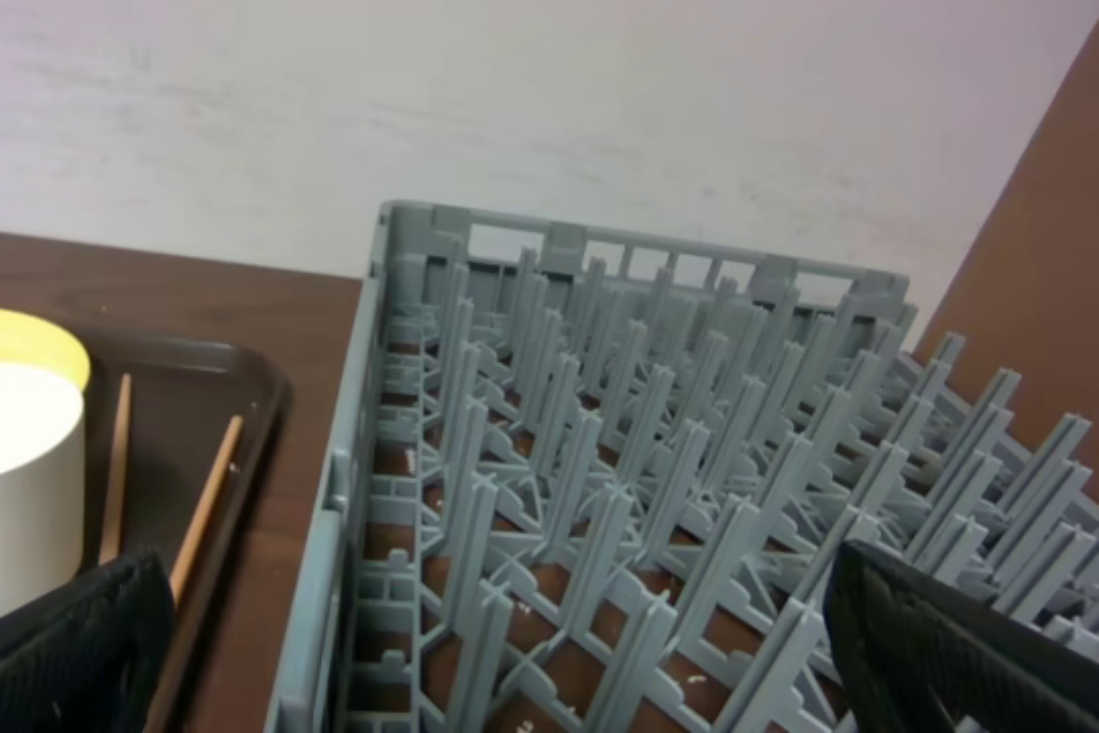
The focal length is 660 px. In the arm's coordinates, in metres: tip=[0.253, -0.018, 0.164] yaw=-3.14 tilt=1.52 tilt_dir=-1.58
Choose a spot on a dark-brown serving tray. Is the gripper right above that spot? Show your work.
Dark-brown serving tray: at (202, 379)
Going straight down, the gripper lands: below the picture
Gap right in the picture: about -0.164 m
Gap up in the picture: about 0.307 m
Picture right, in the arm's axes = (cos(yaw), sin(yaw)) = (cos(-3.14), sin(-3.14)) = (-1.000, -0.002)
Picture up, in the arm's axes = (-sin(yaw), cos(yaw)) = (0.002, -1.000)
Move = gap right * picture right + gap up * picture up = -0.164 * (-1.000, -0.002) + 0.307 * (0.002, -1.000) = (0.165, -0.307) m
Goal = tip + move = (0.253, -0.018) + (0.165, -0.307) = (0.418, -0.325) m
Distance to move = sqrt(0.165^2 + (-0.307)^2) = 0.349 m
Lined up (within 0.02 m)? 0.349 >= 0.02, so no
